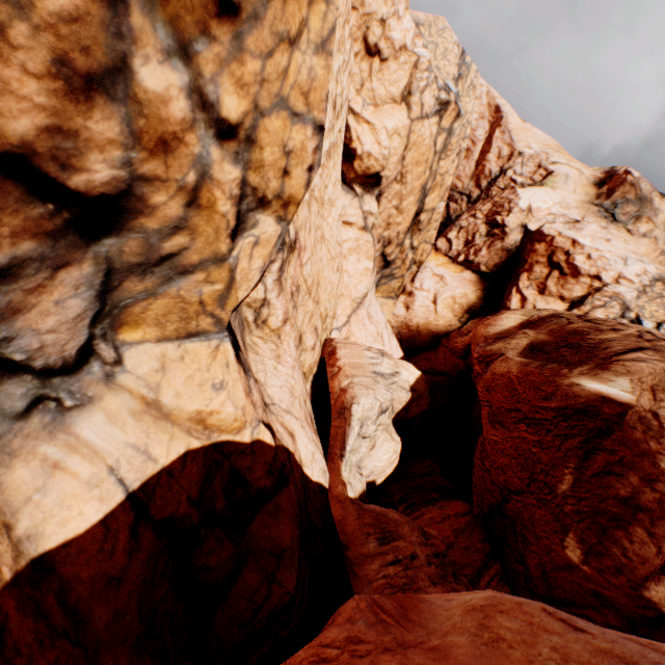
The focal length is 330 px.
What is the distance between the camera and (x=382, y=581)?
31.3 ft

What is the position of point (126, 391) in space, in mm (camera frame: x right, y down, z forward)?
(-4628, 1317, 7461)

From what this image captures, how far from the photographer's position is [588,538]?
11.1 metres

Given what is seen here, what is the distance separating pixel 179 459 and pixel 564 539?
12987 millimetres

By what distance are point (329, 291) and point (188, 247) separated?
12.8 metres

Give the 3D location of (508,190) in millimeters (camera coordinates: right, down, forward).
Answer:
(18705, -15063, 35312)

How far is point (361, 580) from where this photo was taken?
9781 millimetres

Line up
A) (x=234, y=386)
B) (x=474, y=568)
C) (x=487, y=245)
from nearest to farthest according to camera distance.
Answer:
(x=234, y=386) → (x=474, y=568) → (x=487, y=245)

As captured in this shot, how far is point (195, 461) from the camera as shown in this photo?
26.8 feet

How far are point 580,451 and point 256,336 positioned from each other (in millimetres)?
12541

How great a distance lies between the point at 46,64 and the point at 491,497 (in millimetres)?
19458

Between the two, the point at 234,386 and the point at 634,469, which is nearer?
the point at 234,386

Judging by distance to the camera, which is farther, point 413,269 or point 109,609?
point 413,269

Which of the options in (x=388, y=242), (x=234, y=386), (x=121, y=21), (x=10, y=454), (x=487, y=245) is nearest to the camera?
(x=121, y=21)

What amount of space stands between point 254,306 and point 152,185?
7184mm

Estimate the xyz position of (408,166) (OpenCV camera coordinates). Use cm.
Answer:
(551, -1195, 2398)

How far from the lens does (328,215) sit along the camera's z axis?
1772 centimetres

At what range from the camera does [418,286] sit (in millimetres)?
34500

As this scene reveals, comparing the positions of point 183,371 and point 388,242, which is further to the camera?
point 388,242

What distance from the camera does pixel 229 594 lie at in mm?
8227

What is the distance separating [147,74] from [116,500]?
7.46 meters

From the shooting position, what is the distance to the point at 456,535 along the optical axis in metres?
17.0

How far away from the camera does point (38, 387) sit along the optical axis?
6.39 meters
